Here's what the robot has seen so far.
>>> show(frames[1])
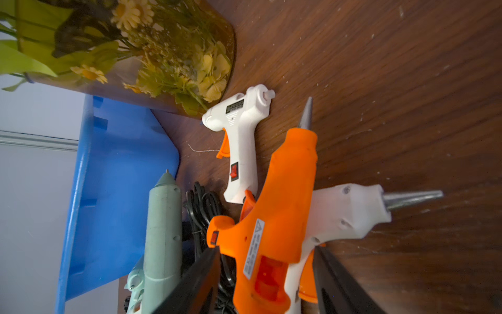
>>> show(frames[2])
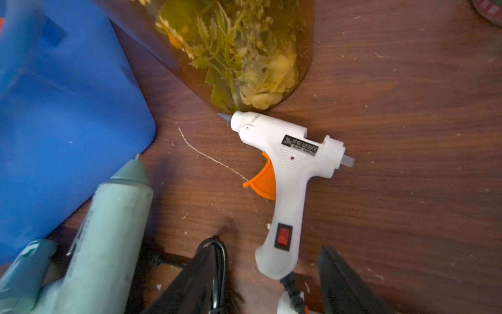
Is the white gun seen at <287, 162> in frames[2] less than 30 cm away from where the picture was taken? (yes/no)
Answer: yes
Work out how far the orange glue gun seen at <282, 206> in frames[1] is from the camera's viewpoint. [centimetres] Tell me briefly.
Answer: Approximately 9.4 cm.
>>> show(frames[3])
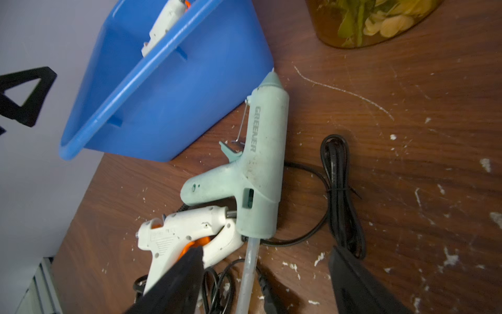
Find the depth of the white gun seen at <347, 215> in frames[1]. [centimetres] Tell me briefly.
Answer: About 9.6 cm.
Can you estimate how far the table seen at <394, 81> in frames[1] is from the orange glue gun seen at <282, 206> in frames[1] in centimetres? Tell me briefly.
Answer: Roughly 9.8 cm.
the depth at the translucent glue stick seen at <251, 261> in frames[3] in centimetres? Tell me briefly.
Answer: The depth is 16.6 cm.
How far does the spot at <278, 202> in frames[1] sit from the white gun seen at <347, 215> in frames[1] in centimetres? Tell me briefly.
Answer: Approximately 3.8 cm.
